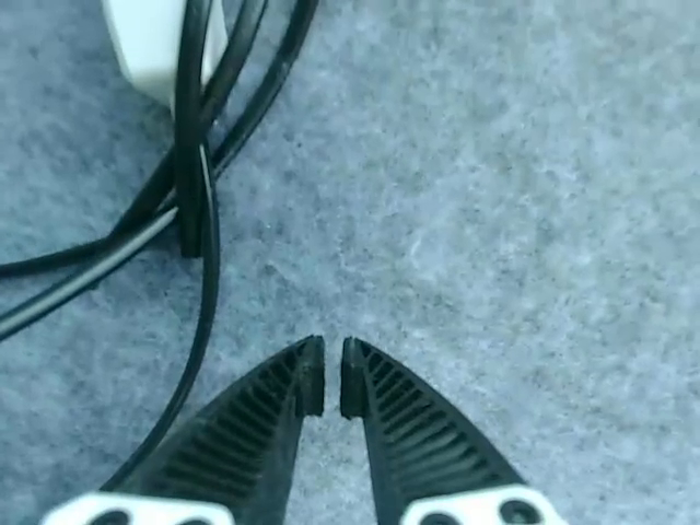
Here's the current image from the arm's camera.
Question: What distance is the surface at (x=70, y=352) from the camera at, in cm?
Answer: 13.0 cm

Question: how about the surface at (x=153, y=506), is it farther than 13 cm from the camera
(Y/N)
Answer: N

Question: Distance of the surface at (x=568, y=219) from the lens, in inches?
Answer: 5.7 in

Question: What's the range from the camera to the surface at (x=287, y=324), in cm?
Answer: 13.6 cm

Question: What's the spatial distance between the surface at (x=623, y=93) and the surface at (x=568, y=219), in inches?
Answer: 1.6 in

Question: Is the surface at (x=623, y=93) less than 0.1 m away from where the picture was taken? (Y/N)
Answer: N

